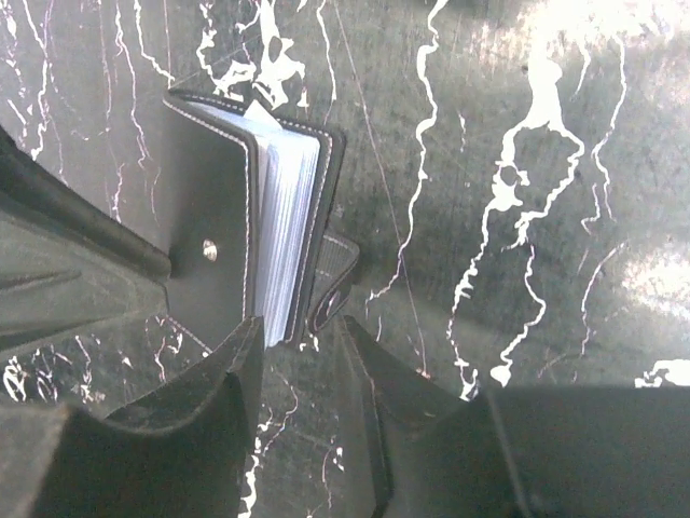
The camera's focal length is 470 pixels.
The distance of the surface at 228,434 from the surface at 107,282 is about 0.115m.
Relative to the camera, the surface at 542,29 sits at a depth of 0.146m.
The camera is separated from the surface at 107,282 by 0.166m.
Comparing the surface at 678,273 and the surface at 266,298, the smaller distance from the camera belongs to the surface at 678,273.
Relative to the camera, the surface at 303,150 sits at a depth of 0.177m.
